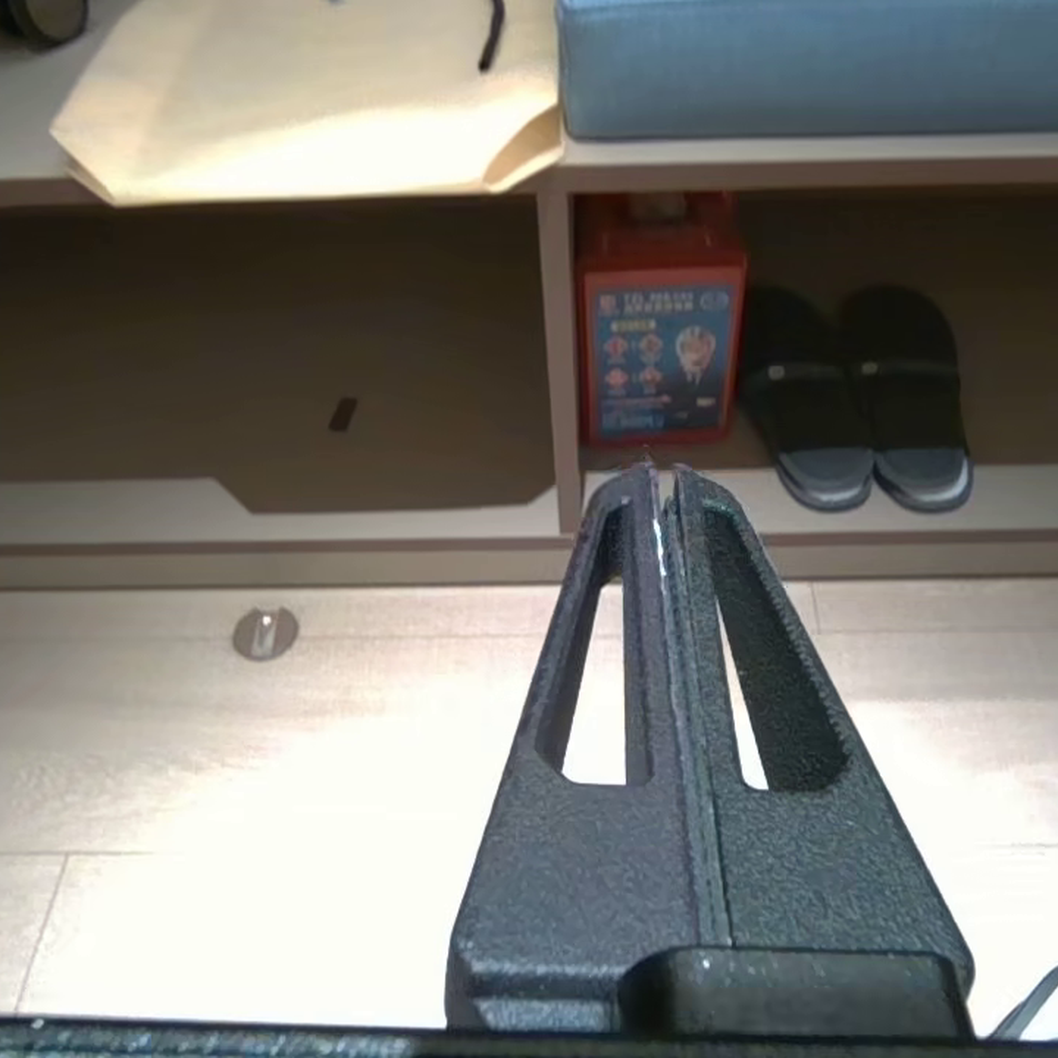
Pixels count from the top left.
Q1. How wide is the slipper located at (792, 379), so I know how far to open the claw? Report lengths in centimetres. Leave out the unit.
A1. 9.6

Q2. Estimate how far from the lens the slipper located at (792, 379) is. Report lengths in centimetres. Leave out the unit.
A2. 89.2

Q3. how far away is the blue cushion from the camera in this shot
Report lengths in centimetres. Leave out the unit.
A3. 53.7

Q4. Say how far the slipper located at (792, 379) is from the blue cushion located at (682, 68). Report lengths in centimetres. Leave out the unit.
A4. 39.9

